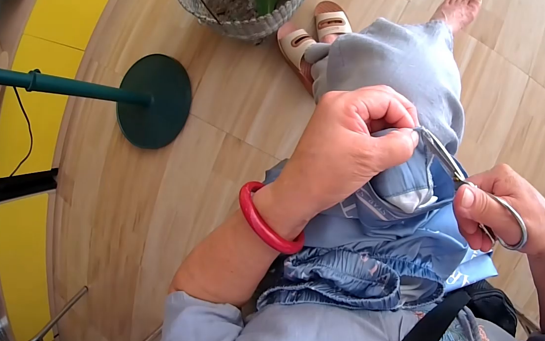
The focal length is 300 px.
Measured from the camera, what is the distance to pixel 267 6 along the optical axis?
0.82 m

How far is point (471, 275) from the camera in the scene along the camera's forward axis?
0.967 feet

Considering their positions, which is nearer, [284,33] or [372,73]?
[372,73]

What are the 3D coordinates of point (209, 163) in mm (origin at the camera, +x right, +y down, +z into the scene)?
(-196, -21, 927)

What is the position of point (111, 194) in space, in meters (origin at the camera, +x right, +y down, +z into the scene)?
(-0.637, 0.092, 1.053)

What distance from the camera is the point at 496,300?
286 millimetres

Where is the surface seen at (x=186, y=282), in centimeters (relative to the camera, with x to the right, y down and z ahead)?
(-9.6, 11.7, 29.8)

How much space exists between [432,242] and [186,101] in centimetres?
80.7

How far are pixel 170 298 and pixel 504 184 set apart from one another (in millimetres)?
340

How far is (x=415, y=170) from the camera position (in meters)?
0.21

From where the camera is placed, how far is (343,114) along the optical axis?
195 millimetres

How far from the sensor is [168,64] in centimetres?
91.2

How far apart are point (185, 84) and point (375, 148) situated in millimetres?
819

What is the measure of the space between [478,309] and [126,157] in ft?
3.56

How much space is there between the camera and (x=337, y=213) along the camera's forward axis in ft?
0.91

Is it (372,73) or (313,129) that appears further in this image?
(372,73)

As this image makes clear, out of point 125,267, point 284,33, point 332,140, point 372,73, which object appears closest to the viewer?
point 332,140

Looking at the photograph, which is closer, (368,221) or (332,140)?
(332,140)

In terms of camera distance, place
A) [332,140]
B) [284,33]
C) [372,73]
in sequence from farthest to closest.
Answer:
[284,33]
[372,73]
[332,140]

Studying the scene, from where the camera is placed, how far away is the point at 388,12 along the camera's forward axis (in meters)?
0.75

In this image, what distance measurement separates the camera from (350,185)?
198 mm

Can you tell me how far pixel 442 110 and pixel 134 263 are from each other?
3.781 ft

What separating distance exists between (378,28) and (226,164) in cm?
66.5
